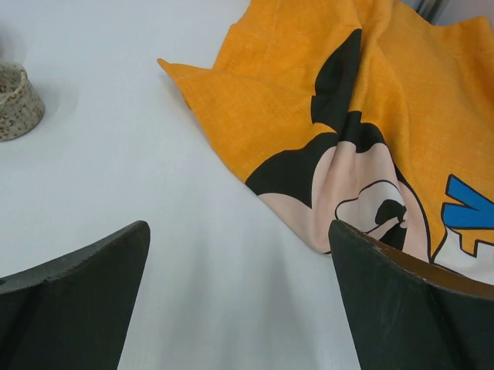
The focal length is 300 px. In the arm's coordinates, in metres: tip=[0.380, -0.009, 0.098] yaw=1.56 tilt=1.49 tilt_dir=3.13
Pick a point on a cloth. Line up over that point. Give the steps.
Cloth: pixel (347, 108)
Going straight down, the gripper lands at: (237, 282)
Gap right in the image: about 0.102 m
Gap up in the image: about 0.157 m
Image right, in the arm's axes = (cos(yaw), sin(yaw)) = (cos(1.56), sin(1.56)) = (0.011, 1.000)
Image up, in the arm's axes = (-sin(yaw), cos(yaw)) = (-1.000, 0.011)
Move = gap right * image right + gap up * image up = 0.102 * (0.011, 1.000) + 0.157 * (-1.000, 0.011) = (-0.156, 0.104) m
Goal = tip + move = (0.380, -0.009) + (-0.156, 0.104) = (0.224, 0.095) m
Distance to move = sqrt((-0.156)^2 + 0.104^2) = 0.187 m
Lined up before moving (within 0.02 m)? 0.187 >= 0.02, so no
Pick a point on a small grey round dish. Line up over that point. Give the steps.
Small grey round dish: pixel (21, 105)
Going straight down, the gripper lands at: (237, 282)
Gap right in the image: about -0.194 m
Gap up in the image: about 0.142 m
Image right, in the arm's axes = (cos(yaw), sin(yaw)) = (cos(1.56), sin(1.56)) = (0.011, 1.000)
Image up, in the arm's axes = (-sin(yaw), cos(yaw)) = (-1.000, 0.011)
Move = gap right * image right + gap up * image up = -0.194 * (0.011, 1.000) + 0.142 * (-1.000, 0.011) = (-0.144, -0.192) m
Goal = tip + move = (0.380, -0.009) + (-0.144, -0.192) = (0.236, -0.201) m
Distance to move = sqrt((-0.144)^2 + (-0.192)^2) = 0.240 m
Lined up before moving (within 0.02 m)? 0.240 >= 0.02, so no
